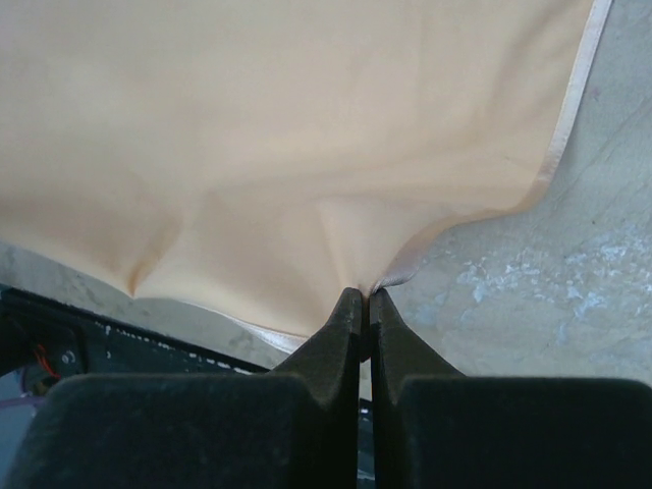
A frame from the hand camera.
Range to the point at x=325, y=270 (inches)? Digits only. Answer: 12.3
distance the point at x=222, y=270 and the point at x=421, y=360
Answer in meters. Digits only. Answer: 0.277
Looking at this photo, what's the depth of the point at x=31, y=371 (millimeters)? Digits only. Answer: 554
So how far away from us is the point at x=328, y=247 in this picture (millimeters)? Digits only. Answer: 306
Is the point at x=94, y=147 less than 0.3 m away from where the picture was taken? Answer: Nope
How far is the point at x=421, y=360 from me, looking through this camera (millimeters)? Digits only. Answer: 84
